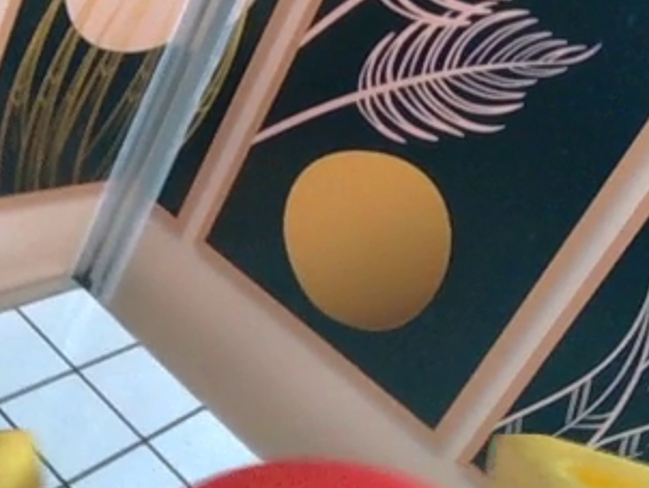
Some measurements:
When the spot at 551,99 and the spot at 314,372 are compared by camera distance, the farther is the spot at 314,372.
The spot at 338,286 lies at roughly 85.7 cm from the camera.
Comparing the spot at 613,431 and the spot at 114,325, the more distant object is the spot at 114,325.
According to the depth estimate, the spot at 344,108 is 81.7 cm from the camera.
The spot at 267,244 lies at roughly 88.8 cm from the camera.
